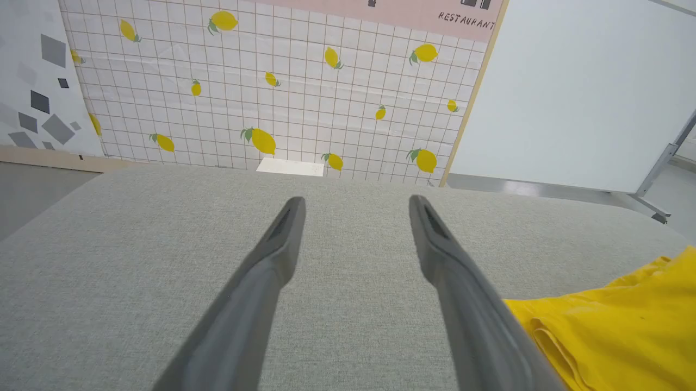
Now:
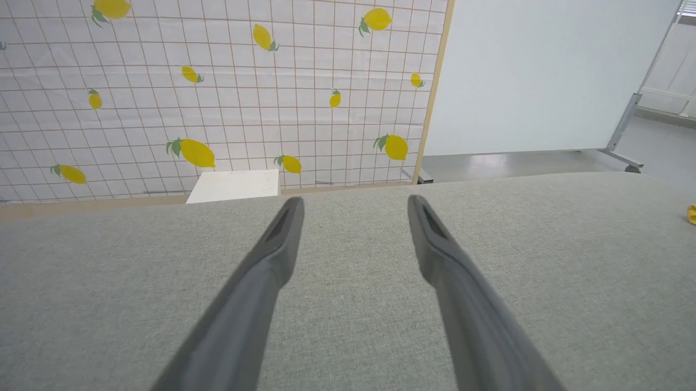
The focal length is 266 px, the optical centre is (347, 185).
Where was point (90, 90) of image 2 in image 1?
[194, 80]
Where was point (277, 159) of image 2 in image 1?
[324, 156]
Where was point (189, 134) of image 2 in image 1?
[260, 126]
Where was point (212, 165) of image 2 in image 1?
[272, 152]
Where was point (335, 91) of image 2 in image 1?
[381, 106]
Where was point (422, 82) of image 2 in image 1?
[456, 108]
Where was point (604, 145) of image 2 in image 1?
[634, 190]
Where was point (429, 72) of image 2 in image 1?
[464, 100]
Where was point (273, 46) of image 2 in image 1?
[338, 65]
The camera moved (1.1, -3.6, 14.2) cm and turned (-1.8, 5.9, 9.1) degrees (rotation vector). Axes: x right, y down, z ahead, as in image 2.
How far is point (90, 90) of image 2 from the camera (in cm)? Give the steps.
Match in image 1: (194, 80)
Lens distortion: too large to triangulate
Estimated depth ~ 59.5 cm
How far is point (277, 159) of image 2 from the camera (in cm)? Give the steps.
Match in image 1: (324, 156)
Lens distortion: small
With the camera's turn undone = (324, 156) rotated by (1.8, -5.9, -9.1) degrees = (291, 153)
Disparity in x = 291 - 277 = 14 px
Pixels from centre = 291 - 347 = -56 px
Depth = (focal length * move right - pixels from centre * move ahead) / disparity = (266 * 1.1 - (-56) * 14.2) / 14 = (292.6 - (-795.2)) / 14 = 1087.8 / 14 = 77.7 cm
